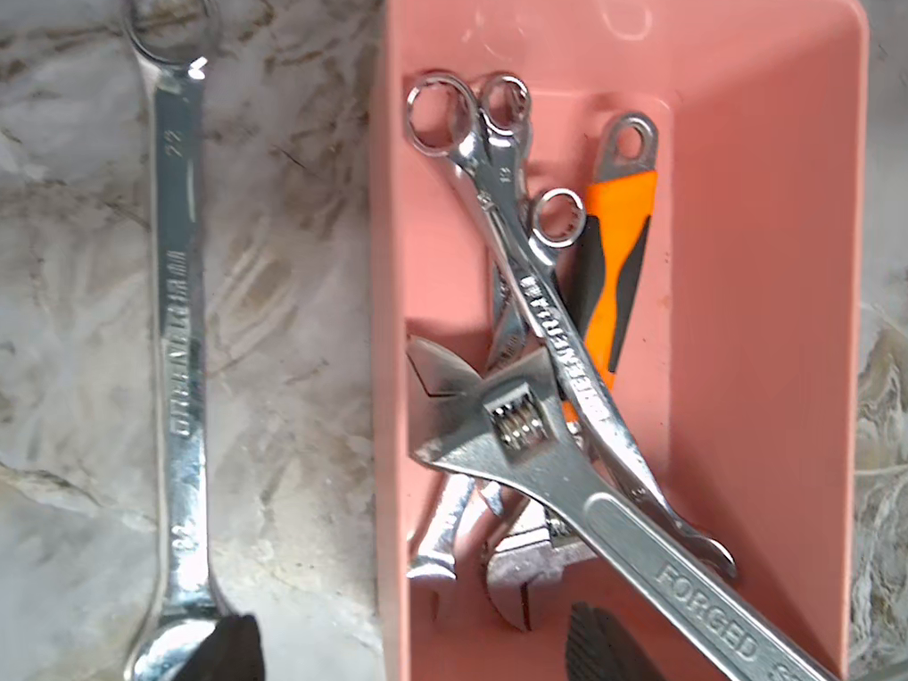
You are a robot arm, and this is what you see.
**Question:** Relative to the hand, does the big adjustable wrench at [639, 530] fall on the left or right?
**Answer:** Right.

**Question:** If we only count the gripper's forward direction, how far is the big adjustable wrench at [639, 530] from the fingertips, in cm?
**Answer:** 9.4 cm.

**Question:** What side-to-side motion aligns the claw with the salmon-pink storage box at [756, 300], in cm?
**Answer:** 12.9 cm right.

**Question:** how far ahead of the gripper tips is the salmon-pink storage box at [756, 300] along its axis
I need it in cm.
**Answer:** 14.1 cm.

